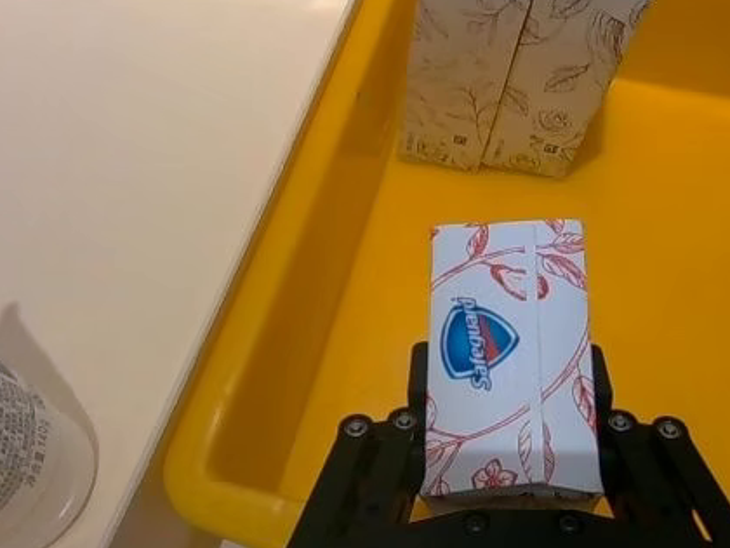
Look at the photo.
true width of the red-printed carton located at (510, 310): 3.4 centimeters
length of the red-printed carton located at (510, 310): 5.8 centimeters
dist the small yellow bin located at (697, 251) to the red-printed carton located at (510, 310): 15.4 centimeters
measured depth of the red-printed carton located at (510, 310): 14.7 centimeters
